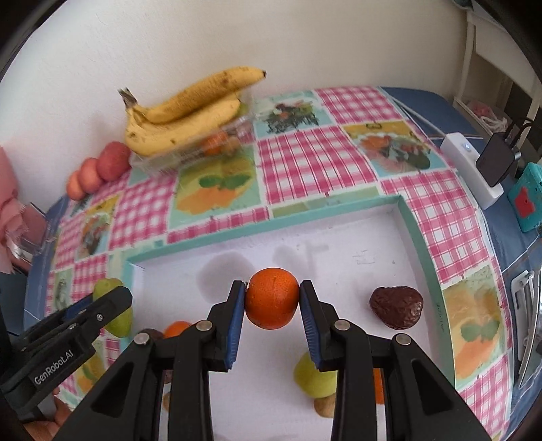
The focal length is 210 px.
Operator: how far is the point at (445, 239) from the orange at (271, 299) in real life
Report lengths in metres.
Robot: 0.193 m
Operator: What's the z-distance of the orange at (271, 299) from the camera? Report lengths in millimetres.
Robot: 105 mm
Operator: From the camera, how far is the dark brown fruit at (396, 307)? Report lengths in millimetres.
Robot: 125 mm
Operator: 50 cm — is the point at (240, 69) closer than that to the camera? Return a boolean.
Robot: true
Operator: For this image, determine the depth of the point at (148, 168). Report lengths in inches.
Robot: 9.7 in
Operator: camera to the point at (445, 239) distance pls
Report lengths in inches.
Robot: 6.3 in
